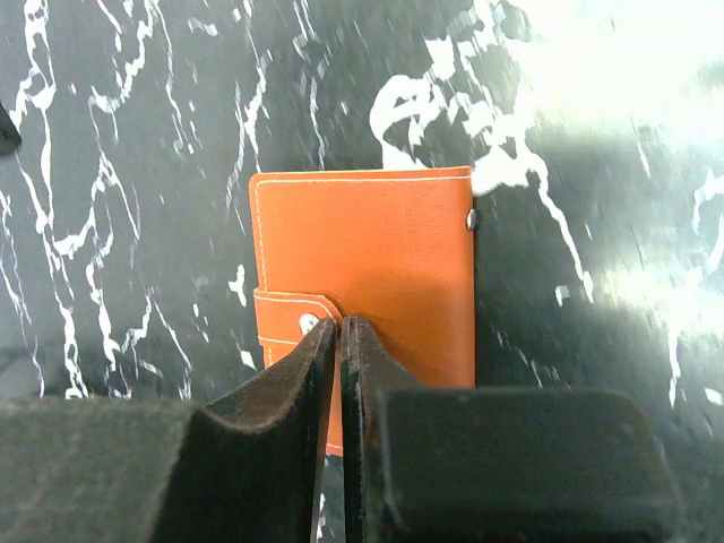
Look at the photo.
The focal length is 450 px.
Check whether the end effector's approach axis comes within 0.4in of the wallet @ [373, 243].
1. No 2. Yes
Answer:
1.
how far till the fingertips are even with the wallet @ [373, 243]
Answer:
14mm
